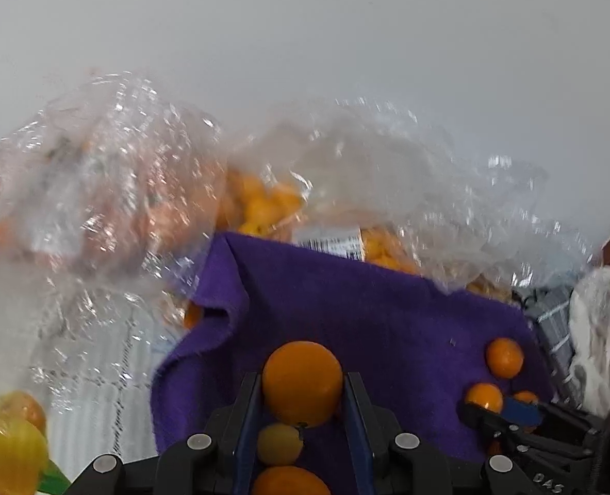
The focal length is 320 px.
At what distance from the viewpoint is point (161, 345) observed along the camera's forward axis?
6.66 inches

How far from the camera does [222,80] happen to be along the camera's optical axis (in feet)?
0.79

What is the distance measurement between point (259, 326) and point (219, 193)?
91 mm

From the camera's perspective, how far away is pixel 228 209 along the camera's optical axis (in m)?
0.25

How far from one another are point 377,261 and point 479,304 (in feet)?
0.39

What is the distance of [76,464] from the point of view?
3.92 inches

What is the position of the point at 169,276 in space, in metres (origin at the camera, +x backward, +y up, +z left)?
(-0.171, -0.015, 0.077)

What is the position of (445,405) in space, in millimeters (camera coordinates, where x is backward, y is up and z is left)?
(-206, -117, -110)

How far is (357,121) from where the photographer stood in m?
0.25

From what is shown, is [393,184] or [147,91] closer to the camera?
[147,91]

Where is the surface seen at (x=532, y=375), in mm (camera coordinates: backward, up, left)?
(-245, -119, -235)

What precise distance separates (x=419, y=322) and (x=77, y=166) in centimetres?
28.6

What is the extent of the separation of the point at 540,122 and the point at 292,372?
38.7cm

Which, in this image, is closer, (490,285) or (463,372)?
(463,372)

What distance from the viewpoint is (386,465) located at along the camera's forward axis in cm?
6.4

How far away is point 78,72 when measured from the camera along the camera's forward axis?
0.657ft

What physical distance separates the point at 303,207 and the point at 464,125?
8.00 inches

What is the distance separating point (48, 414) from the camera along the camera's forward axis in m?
0.11

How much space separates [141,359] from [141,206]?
9.2 centimetres

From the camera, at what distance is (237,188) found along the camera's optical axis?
0.869 ft

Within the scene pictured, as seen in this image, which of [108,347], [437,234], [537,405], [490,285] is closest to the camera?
[108,347]

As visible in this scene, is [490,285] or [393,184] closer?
[393,184]

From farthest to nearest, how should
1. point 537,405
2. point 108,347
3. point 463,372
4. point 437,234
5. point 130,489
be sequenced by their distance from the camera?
point 437,234, point 463,372, point 537,405, point 108,347, point 130,489
